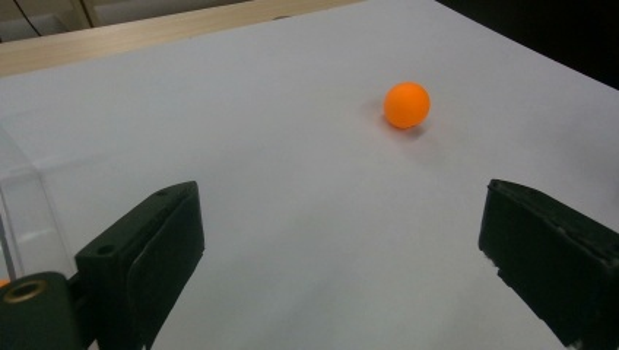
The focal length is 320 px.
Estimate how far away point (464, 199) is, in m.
0.247
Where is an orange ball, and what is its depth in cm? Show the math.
Location: (408, 104)
Endpoints: (406, 82), (406, 130)
Apparent size = 130 - 82 = 48 px
Physical size ≈ 4.1 cm
Distance from the camera = focal length · physical size / apparent size = 320 · 4.1 / 48 = 27.3 cm
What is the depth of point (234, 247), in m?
0.196
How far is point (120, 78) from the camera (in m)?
0.286
